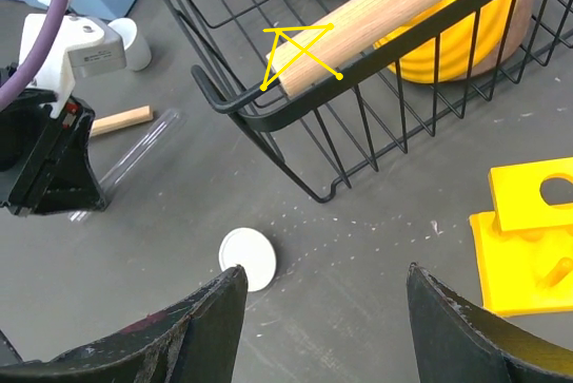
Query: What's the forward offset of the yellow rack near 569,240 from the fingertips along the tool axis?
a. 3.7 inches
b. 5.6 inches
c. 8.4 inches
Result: a. 3.7 inches
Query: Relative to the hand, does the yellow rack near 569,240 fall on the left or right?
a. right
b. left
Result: a. right
